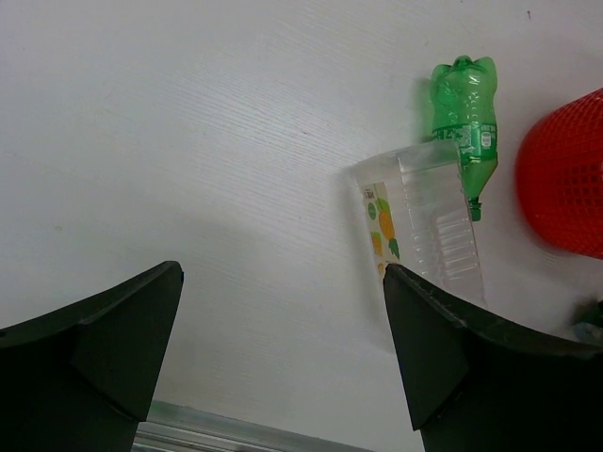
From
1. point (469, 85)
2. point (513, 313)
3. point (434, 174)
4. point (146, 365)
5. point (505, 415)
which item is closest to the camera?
point (505, 415)

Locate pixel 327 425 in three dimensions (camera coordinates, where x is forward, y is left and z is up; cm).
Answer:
(38.7, -3.5, -20.6)

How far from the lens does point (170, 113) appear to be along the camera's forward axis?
34.2cm

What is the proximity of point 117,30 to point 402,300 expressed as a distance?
0.349 meters

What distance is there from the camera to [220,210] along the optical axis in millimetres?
355

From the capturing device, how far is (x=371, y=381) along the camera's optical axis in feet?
1.297

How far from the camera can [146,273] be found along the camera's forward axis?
129 millimetres

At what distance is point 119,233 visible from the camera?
0.337 m

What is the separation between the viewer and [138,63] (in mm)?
334

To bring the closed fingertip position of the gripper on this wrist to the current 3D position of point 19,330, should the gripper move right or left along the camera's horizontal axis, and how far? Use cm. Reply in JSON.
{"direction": "left", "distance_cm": 5.4}

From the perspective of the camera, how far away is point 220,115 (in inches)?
13.83

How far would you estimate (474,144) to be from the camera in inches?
13.59

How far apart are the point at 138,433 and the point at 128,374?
0.998 ft

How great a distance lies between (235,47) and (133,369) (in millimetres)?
325

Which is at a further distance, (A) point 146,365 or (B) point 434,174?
(B) point 434,174

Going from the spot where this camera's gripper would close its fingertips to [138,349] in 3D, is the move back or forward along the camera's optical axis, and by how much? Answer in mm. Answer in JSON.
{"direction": "back", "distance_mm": 37}

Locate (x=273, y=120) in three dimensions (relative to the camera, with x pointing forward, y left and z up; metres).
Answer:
(0.362, 0.020, 0.107)

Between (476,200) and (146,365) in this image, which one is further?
(476,200)

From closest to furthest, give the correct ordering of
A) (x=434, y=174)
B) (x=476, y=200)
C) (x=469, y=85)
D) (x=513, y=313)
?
(x=434, y=174)
(x=469, y=85)
(x=476, y=200)
(x=513, y=313)

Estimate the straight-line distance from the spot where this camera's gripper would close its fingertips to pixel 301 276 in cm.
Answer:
22.7

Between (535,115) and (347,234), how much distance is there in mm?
269

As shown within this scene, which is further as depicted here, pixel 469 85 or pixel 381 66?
pixel 381 66

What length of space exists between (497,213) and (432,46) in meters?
0.198

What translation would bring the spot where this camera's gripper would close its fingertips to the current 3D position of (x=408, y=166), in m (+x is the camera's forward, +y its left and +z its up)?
(0.165, -0.103, 0.071)

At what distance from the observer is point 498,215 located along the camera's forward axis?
0.420 m

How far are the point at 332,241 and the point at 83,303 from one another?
296mm

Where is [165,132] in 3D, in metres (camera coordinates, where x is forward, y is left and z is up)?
(0.342, 0.120, 0.090)
